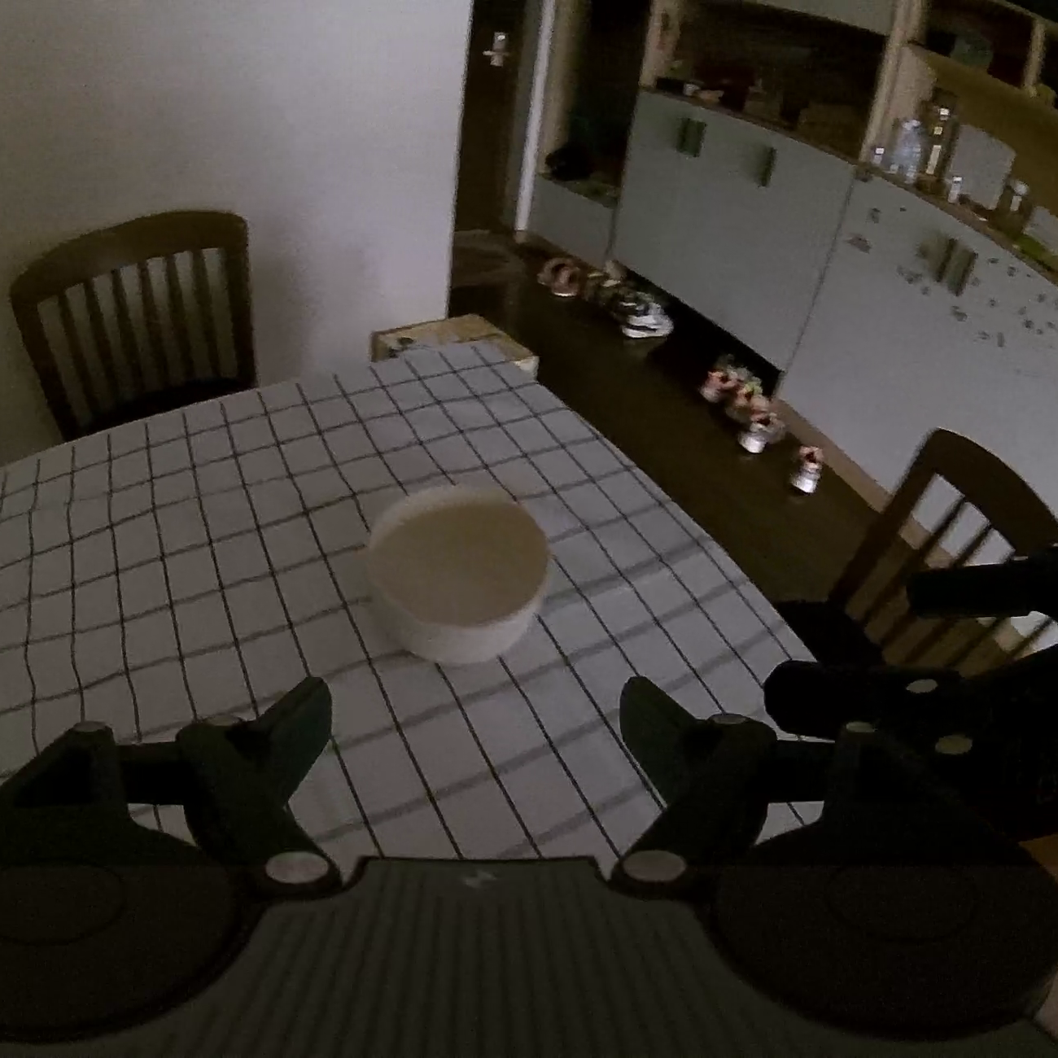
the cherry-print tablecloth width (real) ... No cherry-print tablecloth visible
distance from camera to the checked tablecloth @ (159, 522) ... 430 millimetres
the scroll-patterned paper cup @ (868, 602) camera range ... Not in view
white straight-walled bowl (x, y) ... (460, 579)
